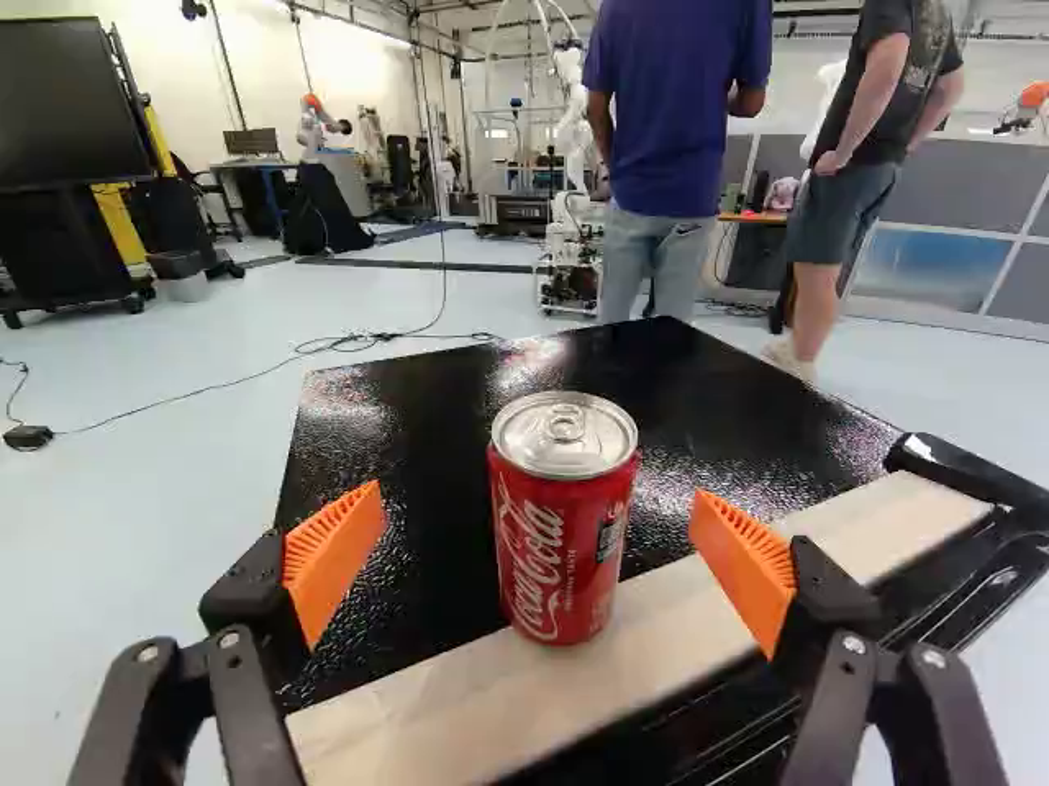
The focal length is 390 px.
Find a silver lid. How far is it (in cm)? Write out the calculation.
Position in the image: (563, 434)
Opposite edges: (492, 435), (636, 435)
Apparent span = 636 − 492 = 144 px
Physical span ≈ 5.2 cm
Distance from the camera = focal length × physical span ÷ apparent span = 390 × 5.2 ÷ 144 = 14.1 cm
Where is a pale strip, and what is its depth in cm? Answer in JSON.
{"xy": [485, 708], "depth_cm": 16.0}
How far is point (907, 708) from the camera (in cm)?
9.6
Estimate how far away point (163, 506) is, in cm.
129.9
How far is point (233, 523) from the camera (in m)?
1.245
